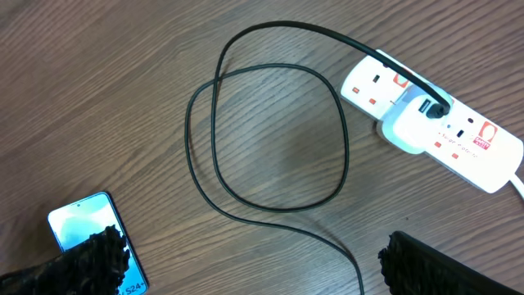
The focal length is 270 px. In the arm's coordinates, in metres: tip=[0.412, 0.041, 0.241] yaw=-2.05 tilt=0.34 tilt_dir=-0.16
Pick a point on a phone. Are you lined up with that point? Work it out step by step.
Phone: pixel (80, 220)
Spot straight below the gripper: (282, 152)
Gap right in the image ≈ -0.289 m
Gap up in the image ≈ -0.103 m
Image right, in the arm's axes = (cos(yaw), sin(yaw)) = (cos(-2.05), sin(-2.05)) = (-0.461, -0.887)
Image up, in the arm's axes = (-sin(yaw), cos(yaw)) = (0.887, -0.461)
Move = gap right × image right + gap up × image up = -0.289 × (-0.461, -0.887) + (-0.103) × (0.887, -0.461) = (0.042, 0.304) m
Goal = tip + move = (0.412, 0.041) + (0.042, 0.304) = (0.454, 0.345) m
Distance to move = √(0.042² + 0.304²) = 0.307 m
Lined up (within 0.02 m)? 0.307 ≥ 0.02, so no
